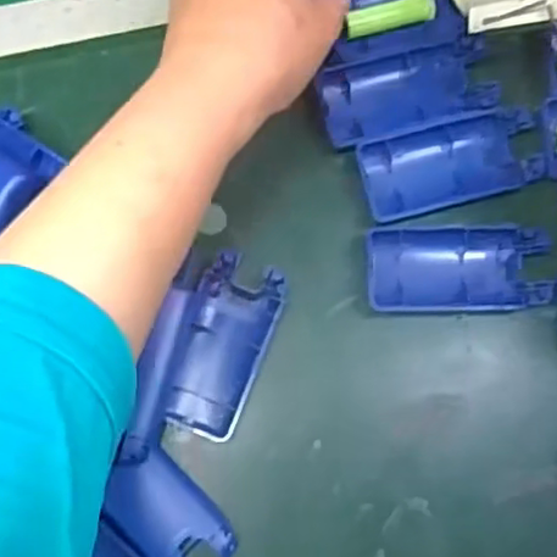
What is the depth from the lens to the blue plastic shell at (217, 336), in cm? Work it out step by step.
Edge pixels: (272, 270), (209, 440)
True size across the line of sight ≈ 9.7 cm
Apparent size = √((272 − 209)² + (440 − 270)²) = 181 px
Focal length ≈ 760 px
Distance from the camera = focal length × true size ÷ apparent size = 760 × 9.7 ÷ 181 = 40.7 cm
